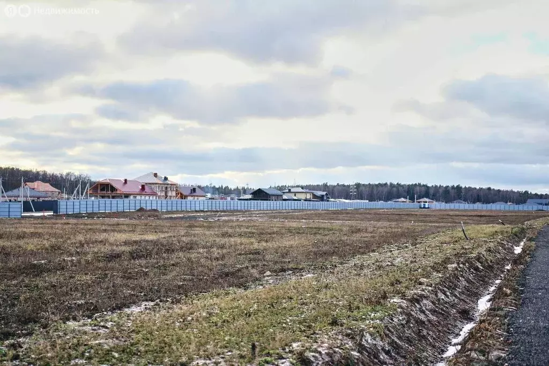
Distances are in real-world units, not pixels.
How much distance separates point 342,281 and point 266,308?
4681 mm

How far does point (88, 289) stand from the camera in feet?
50.5

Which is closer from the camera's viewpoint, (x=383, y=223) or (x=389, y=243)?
(x=389, y=243)

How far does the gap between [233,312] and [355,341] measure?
3.41 m

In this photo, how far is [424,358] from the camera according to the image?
430 inches

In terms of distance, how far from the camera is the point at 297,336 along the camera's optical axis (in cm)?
1013

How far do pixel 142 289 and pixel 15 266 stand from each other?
794 centimetres

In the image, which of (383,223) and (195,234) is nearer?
(195,234)

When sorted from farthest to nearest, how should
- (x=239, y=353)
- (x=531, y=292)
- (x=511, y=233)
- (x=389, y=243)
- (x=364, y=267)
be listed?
(x=511, y=233)
(x=389, y=243)
(x=364, y=267)
(x=531, y=292)
(x=239, y=353)

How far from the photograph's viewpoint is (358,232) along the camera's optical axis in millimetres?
43750

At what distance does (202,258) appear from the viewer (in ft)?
77.9

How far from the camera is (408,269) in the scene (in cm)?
1909

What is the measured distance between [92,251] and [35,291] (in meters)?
10.9

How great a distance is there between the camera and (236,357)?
8.95 m

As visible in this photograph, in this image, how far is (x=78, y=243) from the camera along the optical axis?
29328 mm

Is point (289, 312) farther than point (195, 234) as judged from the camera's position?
No

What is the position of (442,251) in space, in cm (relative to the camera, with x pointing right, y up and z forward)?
(924, -374, 2620)

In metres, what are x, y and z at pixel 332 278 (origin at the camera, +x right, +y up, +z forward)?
(2.11, -3.49, 17.42)

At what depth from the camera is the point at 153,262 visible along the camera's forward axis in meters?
22.2

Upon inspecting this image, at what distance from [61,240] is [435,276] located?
2388 cm

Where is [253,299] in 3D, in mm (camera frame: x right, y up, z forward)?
(-590, -3340, 13625)

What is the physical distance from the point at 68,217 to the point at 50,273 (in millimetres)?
53781

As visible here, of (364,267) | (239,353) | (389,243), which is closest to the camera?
(239,353)
